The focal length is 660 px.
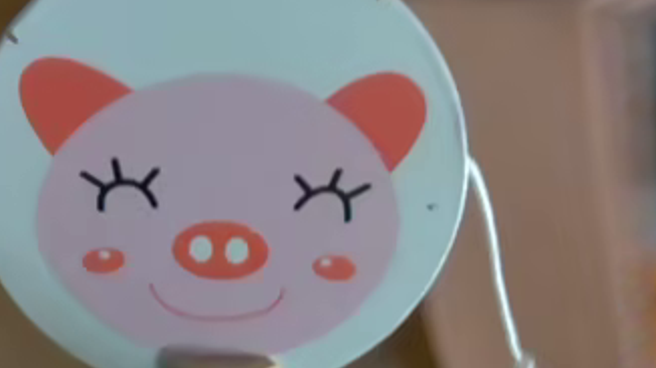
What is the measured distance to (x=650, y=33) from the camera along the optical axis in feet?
0.607

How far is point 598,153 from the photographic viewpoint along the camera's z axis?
14.2 cm

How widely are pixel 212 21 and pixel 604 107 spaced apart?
0.096 metres

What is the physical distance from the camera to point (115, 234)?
0.239 feet

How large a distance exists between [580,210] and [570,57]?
0.116 feet

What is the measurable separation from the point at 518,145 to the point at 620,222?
3.0cm

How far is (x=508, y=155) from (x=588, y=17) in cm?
4.4

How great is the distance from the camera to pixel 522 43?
150 mm

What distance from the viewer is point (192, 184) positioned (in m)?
0.072

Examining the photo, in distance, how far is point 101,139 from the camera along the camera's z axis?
2.70 inches

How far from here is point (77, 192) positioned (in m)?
0.070

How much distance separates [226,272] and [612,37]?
0.095 m

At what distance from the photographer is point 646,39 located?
184mm

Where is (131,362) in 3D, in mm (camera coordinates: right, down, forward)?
(-25, 23, 79)

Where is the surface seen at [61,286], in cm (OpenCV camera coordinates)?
(-3.2, 1.2, 7.5)

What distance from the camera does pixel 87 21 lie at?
0.213 feet

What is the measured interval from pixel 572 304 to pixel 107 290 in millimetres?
131

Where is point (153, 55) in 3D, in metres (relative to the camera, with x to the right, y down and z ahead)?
(-0.018, -0.013, 0.067)
